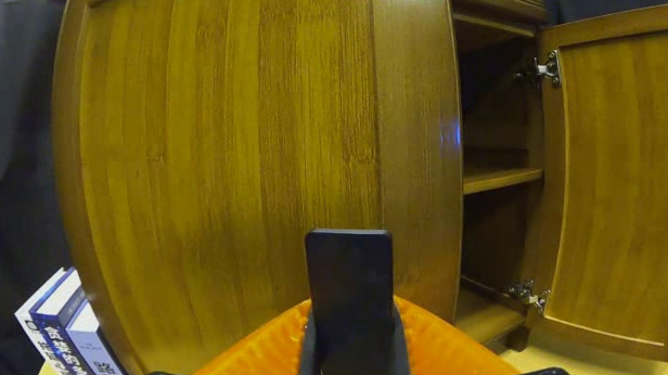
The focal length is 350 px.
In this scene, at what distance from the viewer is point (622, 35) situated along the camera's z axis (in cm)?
25.6

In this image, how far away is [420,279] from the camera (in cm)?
14.8

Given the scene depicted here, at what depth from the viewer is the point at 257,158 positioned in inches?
5.91

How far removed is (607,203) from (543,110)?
0.166m

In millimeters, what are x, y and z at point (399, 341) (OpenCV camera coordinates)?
(21, 60, 106)

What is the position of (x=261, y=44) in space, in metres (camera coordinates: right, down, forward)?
(-0.033, -0.071, 0.139)

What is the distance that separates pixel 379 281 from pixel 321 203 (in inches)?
1.97

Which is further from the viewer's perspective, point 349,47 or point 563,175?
point 563,175

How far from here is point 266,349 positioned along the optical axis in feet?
0.344

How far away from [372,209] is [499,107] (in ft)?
1.394

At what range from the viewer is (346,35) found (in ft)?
0.436

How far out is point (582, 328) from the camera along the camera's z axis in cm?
36.9

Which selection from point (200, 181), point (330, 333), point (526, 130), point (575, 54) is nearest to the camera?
point (330, 333)

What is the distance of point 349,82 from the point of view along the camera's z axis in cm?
13.7

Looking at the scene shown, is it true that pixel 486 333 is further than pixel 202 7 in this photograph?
Yes

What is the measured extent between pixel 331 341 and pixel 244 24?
0.157m

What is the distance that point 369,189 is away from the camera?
0.479 ft

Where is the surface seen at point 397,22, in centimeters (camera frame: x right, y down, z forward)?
(2.6, -7.7, 12.6)

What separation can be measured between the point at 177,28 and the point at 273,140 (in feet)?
0.279

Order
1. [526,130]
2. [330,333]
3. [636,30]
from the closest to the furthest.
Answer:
[330,333]
[636,30]
[526,130]

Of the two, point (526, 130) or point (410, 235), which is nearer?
point (410, 235)

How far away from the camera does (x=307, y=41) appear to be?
13.6cm

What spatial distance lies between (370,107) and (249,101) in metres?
0.053
